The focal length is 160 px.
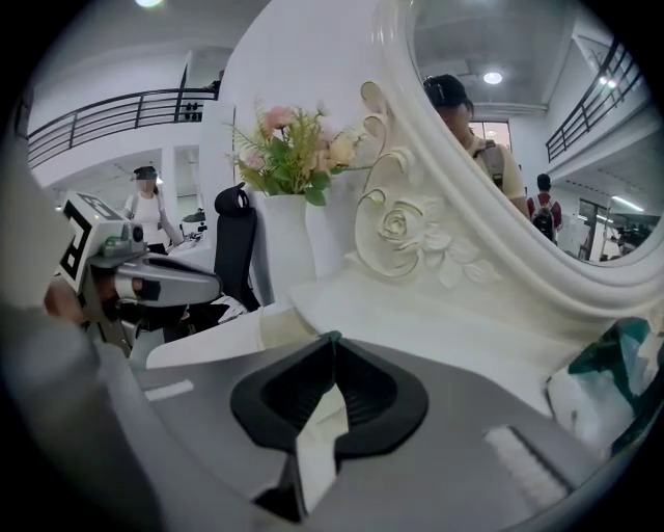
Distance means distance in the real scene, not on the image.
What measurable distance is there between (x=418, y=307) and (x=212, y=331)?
375 millimetres

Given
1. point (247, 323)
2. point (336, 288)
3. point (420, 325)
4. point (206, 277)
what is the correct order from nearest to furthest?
1. point (206, 277)
2. point (420, 325)
3. point (336, 288)
4. point (247, 323)

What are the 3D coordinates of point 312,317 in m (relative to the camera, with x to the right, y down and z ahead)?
(-0.026, 0.067, 0.183)

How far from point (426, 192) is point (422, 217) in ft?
0.105

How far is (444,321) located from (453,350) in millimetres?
45

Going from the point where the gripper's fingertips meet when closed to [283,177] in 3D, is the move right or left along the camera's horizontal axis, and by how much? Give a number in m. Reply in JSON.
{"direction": "left", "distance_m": 0.060}

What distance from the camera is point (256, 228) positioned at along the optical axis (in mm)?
748

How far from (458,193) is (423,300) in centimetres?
14.3

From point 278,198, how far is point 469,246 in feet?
0.890

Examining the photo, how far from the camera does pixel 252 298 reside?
2.678ft

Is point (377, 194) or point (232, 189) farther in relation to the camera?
point (232, 189)

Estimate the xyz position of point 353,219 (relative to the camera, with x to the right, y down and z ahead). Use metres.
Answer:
(0.038, -0.085, 0.304)

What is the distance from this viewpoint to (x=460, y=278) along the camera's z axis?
0.537 ft

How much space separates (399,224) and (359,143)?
166 mm

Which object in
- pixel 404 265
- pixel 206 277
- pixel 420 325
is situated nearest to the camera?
pixel 206 277

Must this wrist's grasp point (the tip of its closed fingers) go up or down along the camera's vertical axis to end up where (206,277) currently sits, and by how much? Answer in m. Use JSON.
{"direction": "up", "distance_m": 0.037}

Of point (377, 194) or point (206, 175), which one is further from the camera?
point (206, 175)

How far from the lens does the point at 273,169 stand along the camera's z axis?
0.194 meters

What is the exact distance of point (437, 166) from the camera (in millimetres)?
142

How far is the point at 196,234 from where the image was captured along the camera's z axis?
1334mm

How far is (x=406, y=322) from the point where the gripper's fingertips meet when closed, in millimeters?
107

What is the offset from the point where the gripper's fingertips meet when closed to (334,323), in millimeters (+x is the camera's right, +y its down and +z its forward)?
(7, 16, 63)

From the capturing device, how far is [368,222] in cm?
24.1

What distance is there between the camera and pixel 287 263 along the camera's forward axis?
0.265 metres

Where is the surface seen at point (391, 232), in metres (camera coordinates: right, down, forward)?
(0.076, -0.040, 0.200)

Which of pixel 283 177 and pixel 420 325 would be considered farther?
pixel 283 177

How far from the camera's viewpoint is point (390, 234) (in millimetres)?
201
